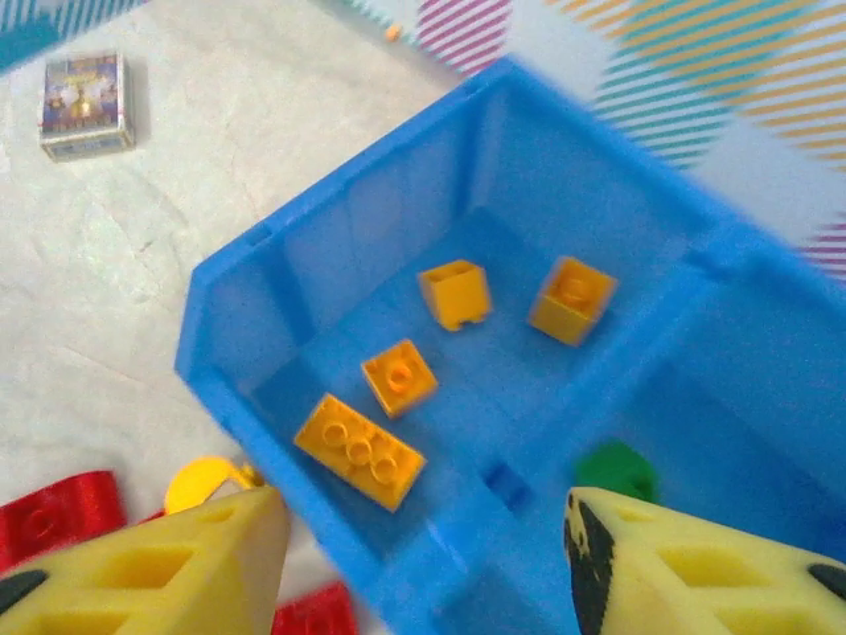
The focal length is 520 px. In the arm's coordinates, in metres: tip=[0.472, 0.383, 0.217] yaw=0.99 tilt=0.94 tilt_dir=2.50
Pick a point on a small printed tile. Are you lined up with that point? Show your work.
Small printed tile: pixel (82, 103)
Spot straight below the gripper: (402, 551)
Offset right in the picture ≈ -0.239 m
Offset up in the picture ≈ 0.311 m
Picture right, in the arm's axes = (cos(yaw), sin(yaw)) = (cos(0.99), sin(0.99)) = (0.549, 0.836)
Picture up, in the arm's axes = (-sin(yaw), cos(yaw)) = (-0.836, 0.549)
Move = offset right × picture right + offset up × picture up = -0.239 × (0.549, 0.836) + 0.311 × (-0.836, 0.549) = (-0.391, -0.029) m
Target = tip + move = (0.472, 0.383) + (-0.391, -0.029) = (0.081, 0.354) m
Distance to move = √((-0.391)² + (-0.029)²) = 0.392 m
Lined up (within 0.02 m)? 0.392 ≥ 0.02, so no
